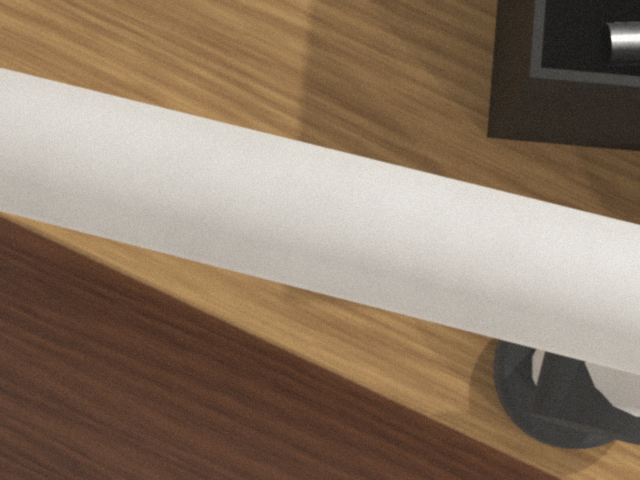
the spot at (5, 265) depth estimate ... 2.03 m.
camera-to-spot at (557, 427) distance ... 1.26 m.
depth of the spot at (503, 378) ... 1.26 m.
range to the spot at (315, 122) ... 1.31 m.
the spot at (567, 186) distance from viewpoint ... 1.31 m.
